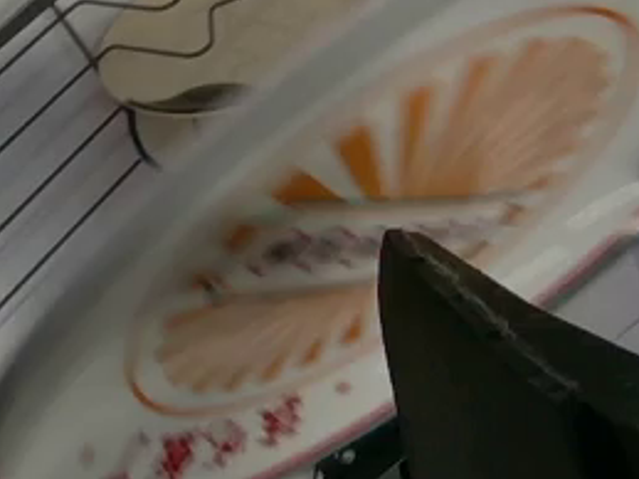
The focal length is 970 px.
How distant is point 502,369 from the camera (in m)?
0.098

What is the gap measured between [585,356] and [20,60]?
457 millimetres

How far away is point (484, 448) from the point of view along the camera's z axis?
0.104 m

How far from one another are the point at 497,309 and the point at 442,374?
0.037 feet

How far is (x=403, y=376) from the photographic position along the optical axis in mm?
137

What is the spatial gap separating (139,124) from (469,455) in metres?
0.466

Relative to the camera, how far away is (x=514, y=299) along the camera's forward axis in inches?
4.40

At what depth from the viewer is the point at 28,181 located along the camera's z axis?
50.9 cm

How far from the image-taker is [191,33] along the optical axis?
0.502 m

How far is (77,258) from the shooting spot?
1.748ft

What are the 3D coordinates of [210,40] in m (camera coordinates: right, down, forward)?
(-0.056, -0.102, 0.492)

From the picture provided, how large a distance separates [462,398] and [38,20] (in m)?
0.453

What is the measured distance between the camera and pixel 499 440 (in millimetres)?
99

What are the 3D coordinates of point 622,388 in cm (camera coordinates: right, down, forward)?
(2.6, 1.3, 9.0)

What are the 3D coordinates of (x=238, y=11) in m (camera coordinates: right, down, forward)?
(-0.043, -0.120, 0.502)

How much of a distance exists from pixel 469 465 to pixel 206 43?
16.19 inches

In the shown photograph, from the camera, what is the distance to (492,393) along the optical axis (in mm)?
101
